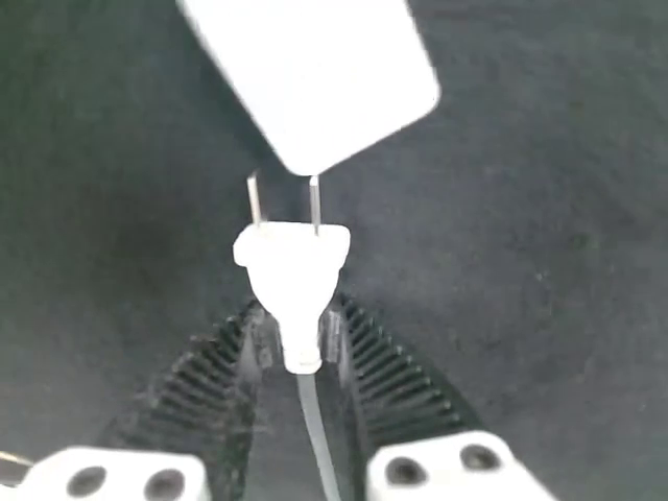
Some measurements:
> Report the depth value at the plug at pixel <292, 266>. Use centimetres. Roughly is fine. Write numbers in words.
Eleven centimetres
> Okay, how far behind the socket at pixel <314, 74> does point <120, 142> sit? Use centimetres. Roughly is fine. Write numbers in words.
Three centimetres
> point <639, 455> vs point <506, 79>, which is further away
Point <639, 455>
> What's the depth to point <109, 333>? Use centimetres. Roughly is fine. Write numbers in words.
Fourteen centimetres
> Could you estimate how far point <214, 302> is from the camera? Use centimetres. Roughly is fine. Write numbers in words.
Thirteen centimetres
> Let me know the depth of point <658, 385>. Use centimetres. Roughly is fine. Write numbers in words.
Fourteen centimetres
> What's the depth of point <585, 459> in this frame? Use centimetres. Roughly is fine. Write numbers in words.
Fifteen centimetres
